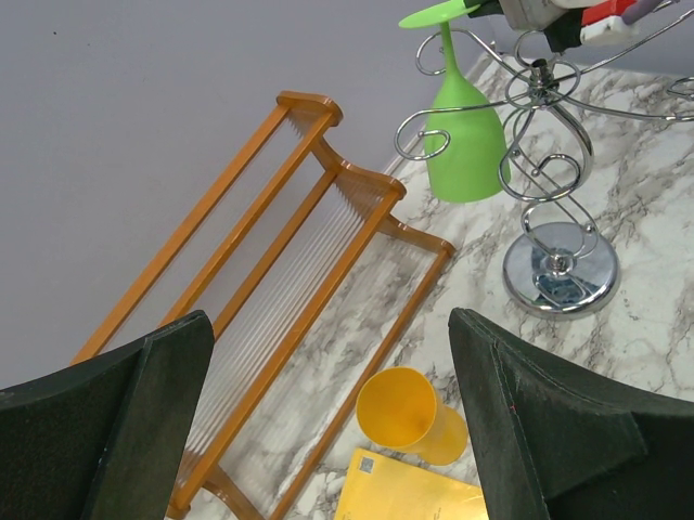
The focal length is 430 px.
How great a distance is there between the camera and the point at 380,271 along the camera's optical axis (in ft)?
2.365

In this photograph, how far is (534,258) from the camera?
0.589 m

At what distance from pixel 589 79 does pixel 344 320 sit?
0.593m

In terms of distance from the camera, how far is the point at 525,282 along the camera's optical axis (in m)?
0.582

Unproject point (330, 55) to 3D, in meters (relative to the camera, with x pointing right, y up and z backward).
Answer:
(-0.032, 0.327, -0.659)

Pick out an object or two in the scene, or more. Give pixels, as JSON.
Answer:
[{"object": "green wine glass", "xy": [466, 141]}]

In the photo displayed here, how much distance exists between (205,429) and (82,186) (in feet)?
1.316

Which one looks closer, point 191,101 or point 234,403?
point 191,101

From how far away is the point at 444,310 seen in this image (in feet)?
2.084

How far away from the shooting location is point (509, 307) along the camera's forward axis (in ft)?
1.953

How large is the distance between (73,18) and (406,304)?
0.528 metres

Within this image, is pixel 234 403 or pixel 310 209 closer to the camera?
pixel 310 209

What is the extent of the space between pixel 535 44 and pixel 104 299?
88.9 cm

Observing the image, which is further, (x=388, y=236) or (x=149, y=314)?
(x=388, y=236)

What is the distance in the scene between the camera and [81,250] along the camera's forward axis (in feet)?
1.771

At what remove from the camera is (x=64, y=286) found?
0.543 metres

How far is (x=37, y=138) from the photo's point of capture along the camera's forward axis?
18.22 inches

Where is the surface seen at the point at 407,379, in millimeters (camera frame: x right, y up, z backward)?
(61, -123, -458)
